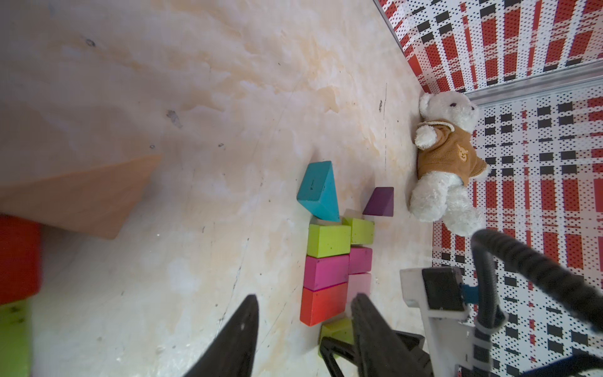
Move the end effector until it points at the tan triangle at (84, 195) — how far in each direction, sideways and vertical? Answer: Left 3.4 inches / up 1.9 inches.
how far ahead of the gripper tips is the teal triangle at (318, 192) along its axis Answer: 4.2 inches.
lateral offset of the purple triangle at (379, 203) from the gripper fingers? Answer: Right 4.3 inches.
Tell me the sideways distance I'd have to cover to line up with the teal triangle at (318, 192). Answer: Right 0.5 inches.
fingertips to the purple triangle at (379, 203), forward component along the gripper's pointing direction only? Answer: 7.8 inches.
Along the direction of approach, how far does the tan triangle at (84, 195) lie ahead of the tips? Answer: 0.4 inches.
